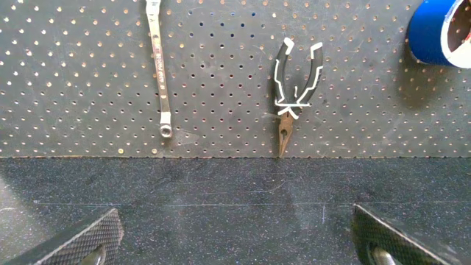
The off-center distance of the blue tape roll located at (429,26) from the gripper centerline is 22.3 centimetres to the right.
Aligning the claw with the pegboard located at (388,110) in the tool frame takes 21.9 centimetres to the right and 5.5 centimetres down.
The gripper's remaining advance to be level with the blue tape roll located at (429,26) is 25.7 centimetres.
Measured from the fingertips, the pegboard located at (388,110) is 35.8 centimetres away.
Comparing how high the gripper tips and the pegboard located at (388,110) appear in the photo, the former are lower.
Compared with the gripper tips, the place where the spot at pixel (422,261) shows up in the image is lower.
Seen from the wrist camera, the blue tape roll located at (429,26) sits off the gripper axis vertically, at 6.2 centimetres up.
